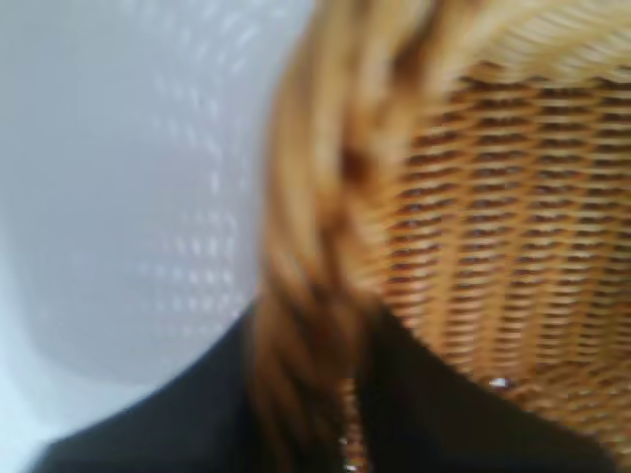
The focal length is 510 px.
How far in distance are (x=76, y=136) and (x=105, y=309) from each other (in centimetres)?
5.5

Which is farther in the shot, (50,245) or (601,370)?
(601,370)

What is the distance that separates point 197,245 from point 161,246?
1.1 centimetres

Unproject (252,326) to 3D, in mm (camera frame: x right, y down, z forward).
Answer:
(-13, 20, 98)

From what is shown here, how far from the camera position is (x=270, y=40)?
13.8 cm

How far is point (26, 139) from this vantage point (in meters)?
0.131

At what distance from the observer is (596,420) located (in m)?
0.178

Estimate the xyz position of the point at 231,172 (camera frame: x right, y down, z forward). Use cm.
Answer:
(-2.7, -1.5, 15.0)

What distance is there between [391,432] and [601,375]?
0.144 meters

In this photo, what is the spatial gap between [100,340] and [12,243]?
0.040 m

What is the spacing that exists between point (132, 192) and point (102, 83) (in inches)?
1.21

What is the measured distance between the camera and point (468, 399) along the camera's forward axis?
0.071 metres

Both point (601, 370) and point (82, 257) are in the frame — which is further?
point (601, 370)

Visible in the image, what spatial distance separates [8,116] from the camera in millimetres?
128

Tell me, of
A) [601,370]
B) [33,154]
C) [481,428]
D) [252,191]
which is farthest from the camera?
[601,370]

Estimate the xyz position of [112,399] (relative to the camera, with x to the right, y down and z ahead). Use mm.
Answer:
(-70, 60, 171)

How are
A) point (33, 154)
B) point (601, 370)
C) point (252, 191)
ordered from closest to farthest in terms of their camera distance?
point (33, 154)
point (252, 191)
point (601, 370)

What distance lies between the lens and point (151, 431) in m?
0.061

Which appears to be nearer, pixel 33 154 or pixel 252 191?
pixel 33 154

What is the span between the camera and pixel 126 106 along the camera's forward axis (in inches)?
5.30

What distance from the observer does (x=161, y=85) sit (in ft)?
0.441

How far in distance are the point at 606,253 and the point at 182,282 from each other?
5.45 inches

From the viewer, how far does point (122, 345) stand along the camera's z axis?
164mm
